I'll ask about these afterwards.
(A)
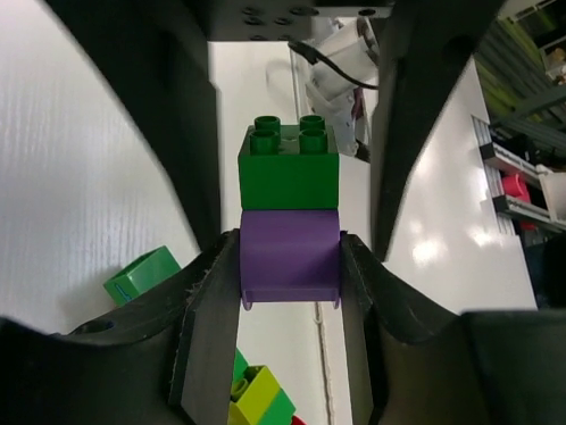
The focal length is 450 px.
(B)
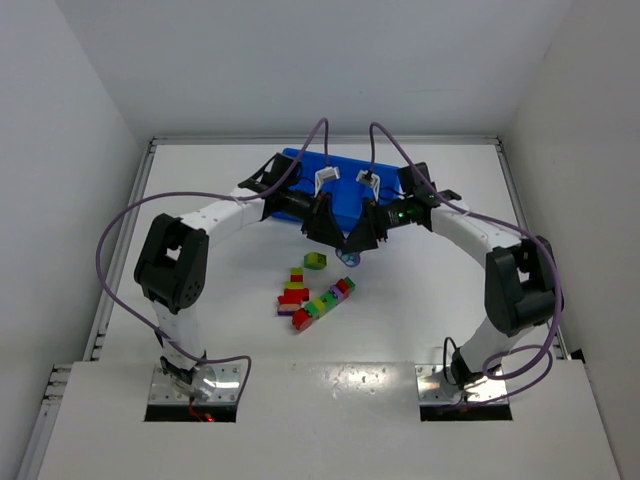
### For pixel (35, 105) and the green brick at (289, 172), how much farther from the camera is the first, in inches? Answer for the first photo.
5.9 in

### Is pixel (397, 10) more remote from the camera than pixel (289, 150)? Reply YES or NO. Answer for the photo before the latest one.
NO

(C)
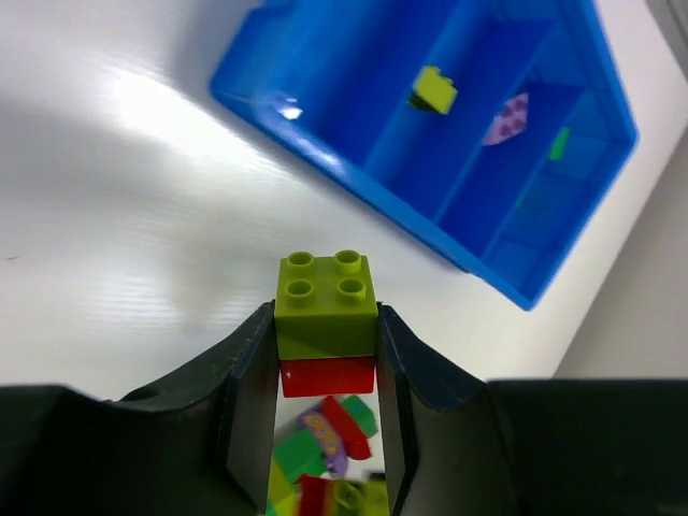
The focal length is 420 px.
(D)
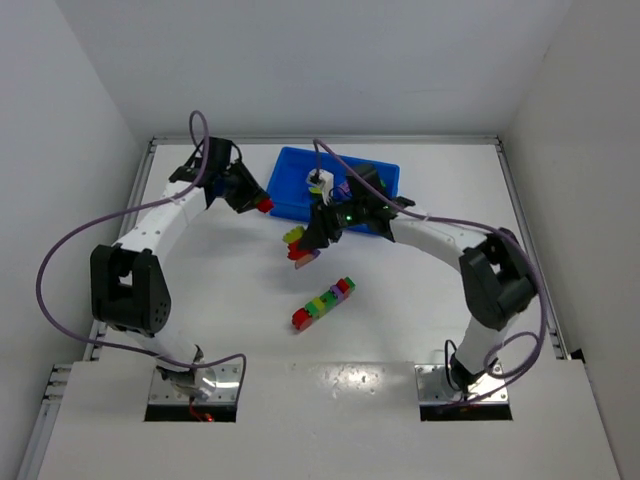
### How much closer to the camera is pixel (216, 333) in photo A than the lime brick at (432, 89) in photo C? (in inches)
7.6 in

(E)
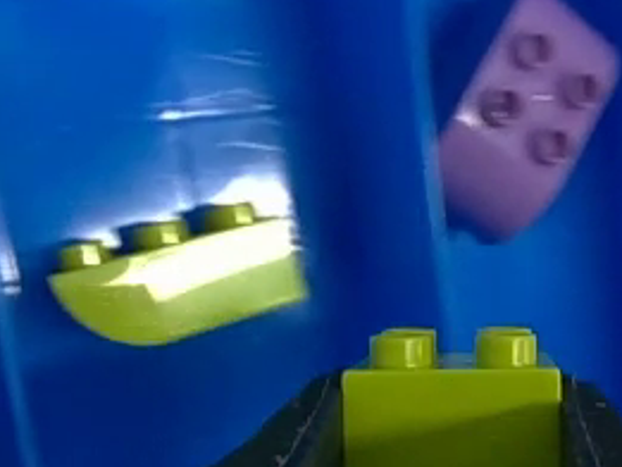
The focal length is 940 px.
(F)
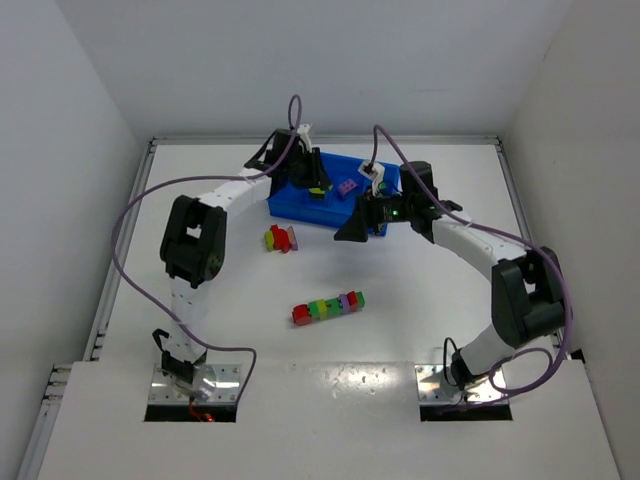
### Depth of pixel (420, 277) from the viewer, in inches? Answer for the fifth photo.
7.9 in

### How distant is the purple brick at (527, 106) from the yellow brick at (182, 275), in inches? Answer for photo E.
3.4 in

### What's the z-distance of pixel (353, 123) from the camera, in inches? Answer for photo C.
10.7 in

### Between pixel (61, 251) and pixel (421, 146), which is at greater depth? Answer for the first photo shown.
Pixel (61, 251)

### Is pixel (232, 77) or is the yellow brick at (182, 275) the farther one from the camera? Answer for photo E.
Pixel (232, 77)

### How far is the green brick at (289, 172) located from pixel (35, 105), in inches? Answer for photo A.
8.9 in

